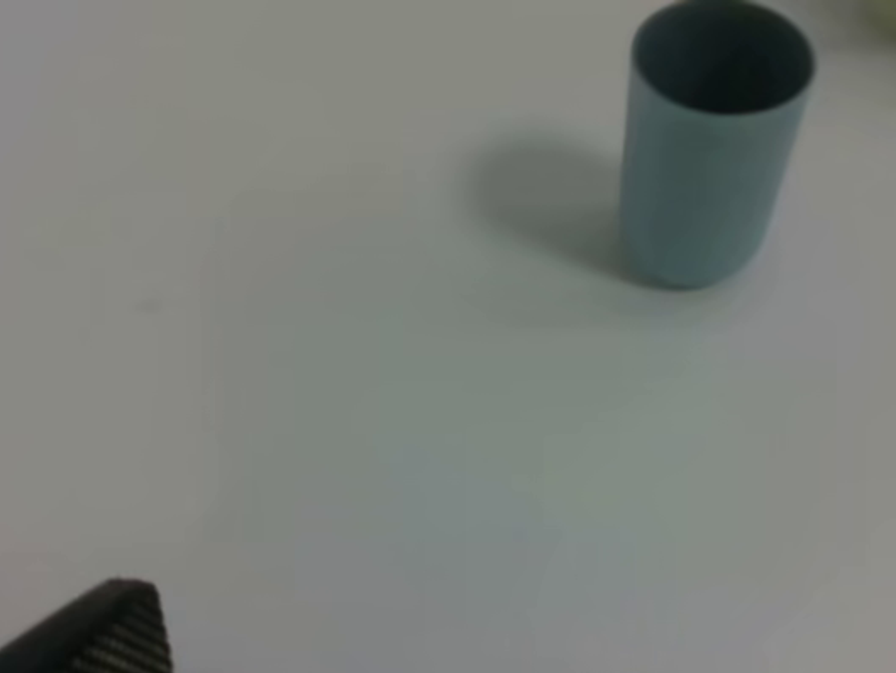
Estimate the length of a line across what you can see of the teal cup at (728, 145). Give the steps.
Real size ~ 6.0 cm
Edge pixels: (626, 136), (790, 151)
Size in the image = sqrt((790 - 626)**2 + (151 - 136)**2) = 165 px
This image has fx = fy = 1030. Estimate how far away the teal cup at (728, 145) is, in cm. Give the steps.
Depth = focal length * real size / size in the image = 1030 * 6.0 / 165 = 37.5 cm
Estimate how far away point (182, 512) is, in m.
0.357
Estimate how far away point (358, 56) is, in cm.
52.6
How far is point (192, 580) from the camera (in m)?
0.340
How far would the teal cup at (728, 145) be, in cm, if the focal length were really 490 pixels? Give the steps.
Depth = focal length * real size / size in the image = 490 * 6.0 / 165 = 17.8 cm
